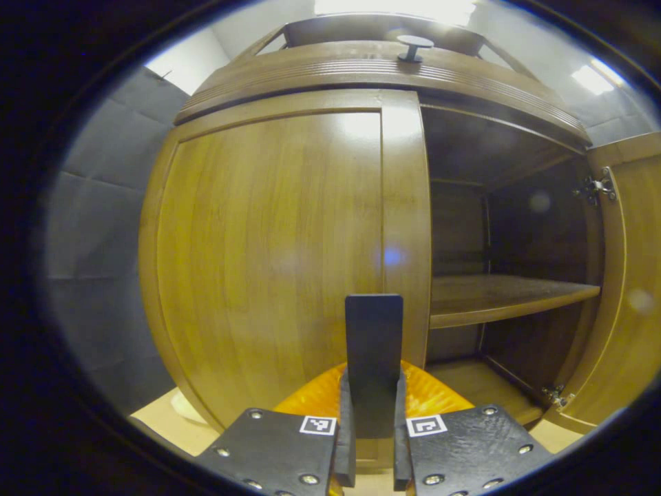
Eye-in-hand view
Question: Is it the spot at [323, 395] or the spot at [359, 238] that's farther from the camera? Reply in plain English.
Answer: Farther: the spot at [359, 238]

Question: Between the spot at [442, 98] and the spot at [376, 364], which is nearer the lens? Reply in plain English.
Answer: Pretty sure it's the spot at [376, 364].

Question: Distance between the spot at [390, 184] and the spot at [323, 395] please
Reply in plain English.
Answer: About 16.3 centimetres apart.

